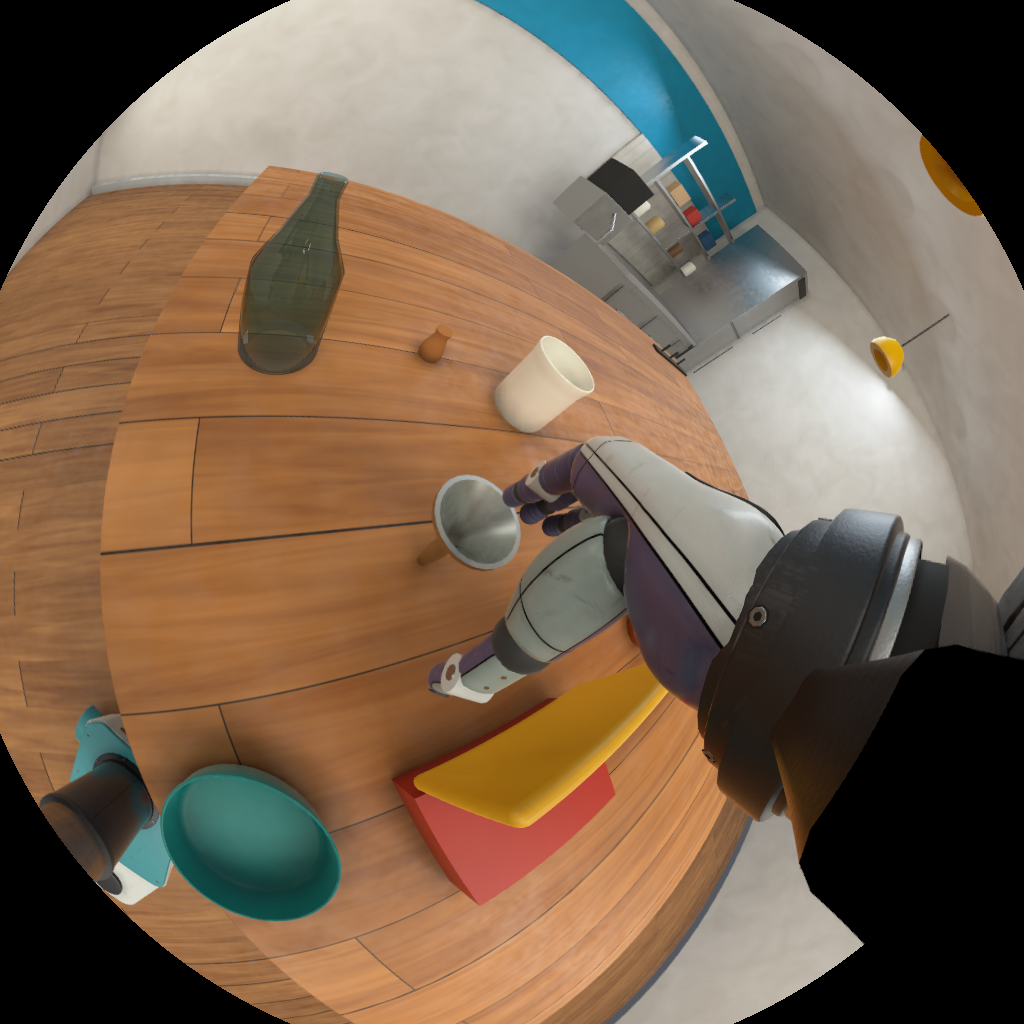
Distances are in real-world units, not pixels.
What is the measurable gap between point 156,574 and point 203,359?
23.5 centimetres

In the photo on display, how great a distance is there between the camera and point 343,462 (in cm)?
31.0

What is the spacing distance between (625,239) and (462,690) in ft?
15.978

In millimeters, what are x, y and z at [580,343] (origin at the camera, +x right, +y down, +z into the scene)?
(198, -487, 876)

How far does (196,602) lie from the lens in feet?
0.575

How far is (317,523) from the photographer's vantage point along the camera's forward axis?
0.271 metres

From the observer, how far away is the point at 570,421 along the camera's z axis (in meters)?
0.628

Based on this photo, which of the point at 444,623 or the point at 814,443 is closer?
the point at 444,623

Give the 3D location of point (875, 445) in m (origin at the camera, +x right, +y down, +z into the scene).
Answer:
(4.206, -0.769, 2.183)

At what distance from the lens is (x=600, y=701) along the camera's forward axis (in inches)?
8.14

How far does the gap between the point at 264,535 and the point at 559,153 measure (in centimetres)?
395.5

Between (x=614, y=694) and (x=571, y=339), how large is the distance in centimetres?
88.8

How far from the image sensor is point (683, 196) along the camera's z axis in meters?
2.045

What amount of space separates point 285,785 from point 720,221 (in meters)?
5.050

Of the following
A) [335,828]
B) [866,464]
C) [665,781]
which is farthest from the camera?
[866,464]

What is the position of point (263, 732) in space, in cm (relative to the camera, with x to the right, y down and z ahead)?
(-19.2, 17.1, 16.9)

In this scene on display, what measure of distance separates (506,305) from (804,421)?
4209 millimetres

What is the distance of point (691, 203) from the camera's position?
252.5 centimetres

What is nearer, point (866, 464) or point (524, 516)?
point (524, 516)

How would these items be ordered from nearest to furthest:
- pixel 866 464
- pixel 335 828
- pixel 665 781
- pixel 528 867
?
pixel 335 828 → pixel 528 867 → pixel 665 781 → pixel 866 464

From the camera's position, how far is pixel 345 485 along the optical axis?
30.3 cm

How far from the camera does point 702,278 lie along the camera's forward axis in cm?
308.2

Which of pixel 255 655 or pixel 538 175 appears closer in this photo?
pixel 255 655
